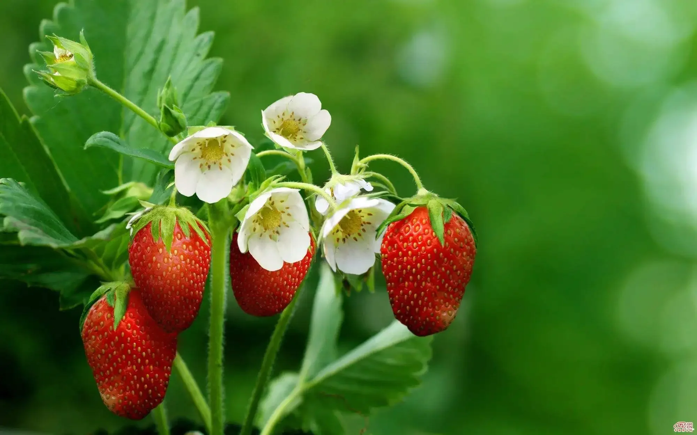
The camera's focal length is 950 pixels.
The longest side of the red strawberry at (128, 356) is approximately 35 mm.
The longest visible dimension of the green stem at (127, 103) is 29 mm.
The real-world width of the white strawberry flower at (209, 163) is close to 23 mm.
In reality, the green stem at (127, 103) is 2 mm wide.
